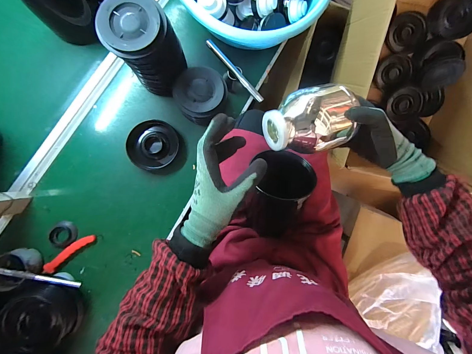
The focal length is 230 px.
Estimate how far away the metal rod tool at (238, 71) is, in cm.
58.1
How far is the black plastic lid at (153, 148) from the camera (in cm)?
57.9
